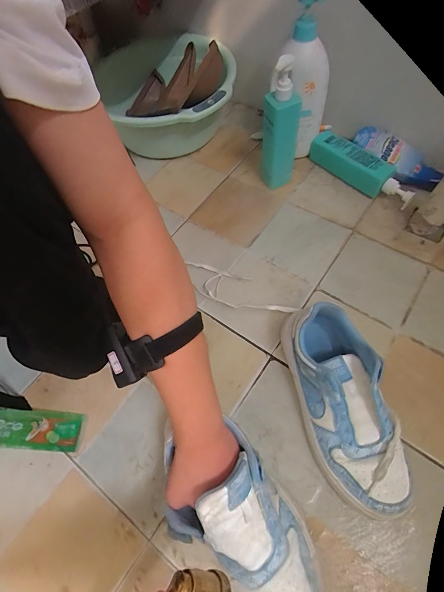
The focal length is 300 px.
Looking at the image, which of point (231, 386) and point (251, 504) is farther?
point (231, 386)

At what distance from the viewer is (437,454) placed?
0.44 m

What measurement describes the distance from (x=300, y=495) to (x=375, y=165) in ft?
2.09

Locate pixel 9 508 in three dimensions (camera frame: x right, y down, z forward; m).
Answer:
(-0.299, 0.300, 0.426)

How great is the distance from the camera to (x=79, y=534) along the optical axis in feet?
1.33

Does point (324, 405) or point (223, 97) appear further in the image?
point (223, 97)

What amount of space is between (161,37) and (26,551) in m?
1.11

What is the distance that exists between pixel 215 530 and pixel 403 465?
24.3 centimetres

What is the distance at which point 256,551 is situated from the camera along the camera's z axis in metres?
0.32

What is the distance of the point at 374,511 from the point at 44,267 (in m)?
0.47

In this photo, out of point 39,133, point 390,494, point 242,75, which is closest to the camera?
point 39,133

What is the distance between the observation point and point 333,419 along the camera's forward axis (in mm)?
389

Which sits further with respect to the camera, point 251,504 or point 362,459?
point 362,459

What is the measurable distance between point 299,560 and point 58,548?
311mm

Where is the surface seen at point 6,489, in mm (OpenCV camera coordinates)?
(-311, 280, 436)

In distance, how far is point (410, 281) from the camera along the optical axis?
1.838ft

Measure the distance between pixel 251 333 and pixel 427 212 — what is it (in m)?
0.43

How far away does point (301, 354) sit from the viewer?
40.8 centimetres

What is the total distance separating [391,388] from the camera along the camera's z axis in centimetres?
47.4

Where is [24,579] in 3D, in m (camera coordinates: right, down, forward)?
(-0.254, 0.363, 0.387)

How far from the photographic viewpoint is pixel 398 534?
0.39m

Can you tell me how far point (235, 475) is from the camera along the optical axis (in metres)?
0.30

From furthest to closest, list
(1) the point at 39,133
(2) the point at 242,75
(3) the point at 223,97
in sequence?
(2) the point at 242,75, (3) the point at 223,97, (1) the point at 39,133
